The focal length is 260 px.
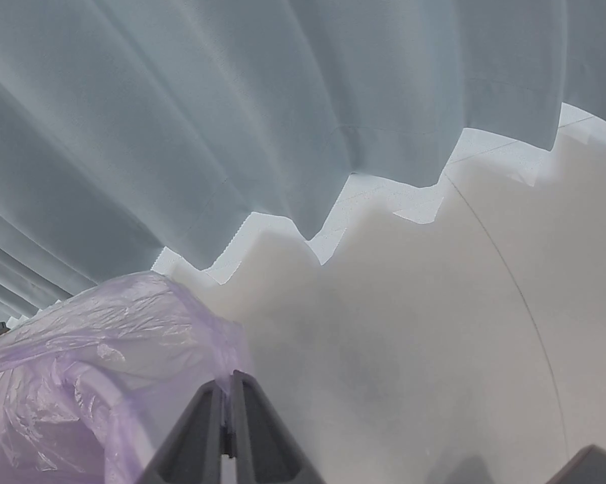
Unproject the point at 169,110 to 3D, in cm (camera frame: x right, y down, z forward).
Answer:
(-16.2, -17.3, 28.3)

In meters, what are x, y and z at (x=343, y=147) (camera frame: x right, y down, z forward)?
(0.061, -0.131, 0.364)

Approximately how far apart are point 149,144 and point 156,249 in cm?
26.1

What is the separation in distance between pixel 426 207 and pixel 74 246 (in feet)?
1.850

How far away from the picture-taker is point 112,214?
37.8cm

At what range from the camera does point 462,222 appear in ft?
1.159

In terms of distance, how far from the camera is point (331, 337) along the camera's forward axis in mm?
319

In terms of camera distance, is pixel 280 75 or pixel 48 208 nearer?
pixel 280 75

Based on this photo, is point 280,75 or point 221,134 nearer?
point 280,75

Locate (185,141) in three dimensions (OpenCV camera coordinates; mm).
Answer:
(-152, -138, 313)

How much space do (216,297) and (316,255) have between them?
0.570ft

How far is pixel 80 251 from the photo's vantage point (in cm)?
33.1

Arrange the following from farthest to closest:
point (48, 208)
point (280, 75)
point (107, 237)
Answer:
point (107, 237), point (48, 208), point (280, 75)

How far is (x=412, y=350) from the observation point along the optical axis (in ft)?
0.927

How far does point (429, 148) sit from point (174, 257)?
0.480 m

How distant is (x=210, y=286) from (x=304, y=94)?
321 mm

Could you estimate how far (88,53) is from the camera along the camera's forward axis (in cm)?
18.4

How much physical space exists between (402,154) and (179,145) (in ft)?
0.955

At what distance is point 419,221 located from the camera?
37.9 cm

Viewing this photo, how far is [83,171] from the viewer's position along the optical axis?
31.9 cm

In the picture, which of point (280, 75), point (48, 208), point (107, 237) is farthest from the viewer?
point (107, 237)

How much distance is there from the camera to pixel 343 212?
0.434 metres

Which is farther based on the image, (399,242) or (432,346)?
(399,242)
